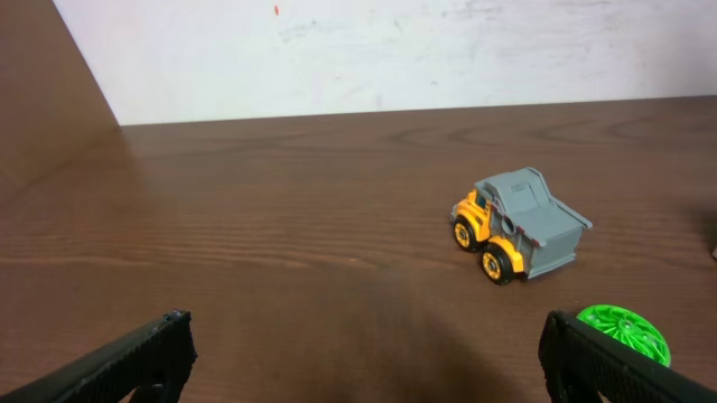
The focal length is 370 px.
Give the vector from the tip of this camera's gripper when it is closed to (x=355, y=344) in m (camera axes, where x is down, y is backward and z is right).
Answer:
(0.071, -0.173, -0.003)

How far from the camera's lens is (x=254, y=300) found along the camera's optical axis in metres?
0.310

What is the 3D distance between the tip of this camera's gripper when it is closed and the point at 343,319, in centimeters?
20.1

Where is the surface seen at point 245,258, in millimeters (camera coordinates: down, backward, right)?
(55, -355, -112)

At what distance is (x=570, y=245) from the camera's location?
0.272m

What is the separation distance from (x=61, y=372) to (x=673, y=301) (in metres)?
0.356

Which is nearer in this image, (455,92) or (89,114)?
(455,92)

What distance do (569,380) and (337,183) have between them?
0.377 metres

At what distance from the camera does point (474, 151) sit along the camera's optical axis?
47.3 cm

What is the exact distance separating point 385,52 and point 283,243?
34.5 cm

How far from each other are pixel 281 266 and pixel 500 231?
196 millimetres

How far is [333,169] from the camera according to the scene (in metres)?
0.473

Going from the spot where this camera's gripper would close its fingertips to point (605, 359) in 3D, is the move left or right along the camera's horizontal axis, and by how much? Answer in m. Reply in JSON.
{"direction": "right", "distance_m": 0.049}

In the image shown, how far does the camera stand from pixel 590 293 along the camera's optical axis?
282 mm

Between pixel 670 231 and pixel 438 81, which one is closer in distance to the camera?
pixel 670 231

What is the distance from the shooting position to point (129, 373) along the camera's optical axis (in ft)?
0.233

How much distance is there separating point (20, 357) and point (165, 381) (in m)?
0.314

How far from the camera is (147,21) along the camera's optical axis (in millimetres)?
563

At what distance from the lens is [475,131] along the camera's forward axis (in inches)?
20.44

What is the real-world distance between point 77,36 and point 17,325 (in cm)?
49.5

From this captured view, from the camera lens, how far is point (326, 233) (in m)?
0.372

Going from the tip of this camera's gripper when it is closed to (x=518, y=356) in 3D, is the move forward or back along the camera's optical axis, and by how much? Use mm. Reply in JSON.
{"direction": "forward", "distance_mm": 153}

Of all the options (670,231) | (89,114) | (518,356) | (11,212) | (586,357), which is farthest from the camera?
(89,114)

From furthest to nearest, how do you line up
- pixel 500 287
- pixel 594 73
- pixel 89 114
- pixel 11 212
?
pixel 89 114 > pixel 594 73 > pixel 11 212 > pixel 500 287

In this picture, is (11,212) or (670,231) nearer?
(670,231)

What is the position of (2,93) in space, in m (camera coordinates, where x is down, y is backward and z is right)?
(-0.148, -0.491, -0.487)

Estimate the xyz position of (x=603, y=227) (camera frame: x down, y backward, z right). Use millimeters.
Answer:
(24, -340, 228)
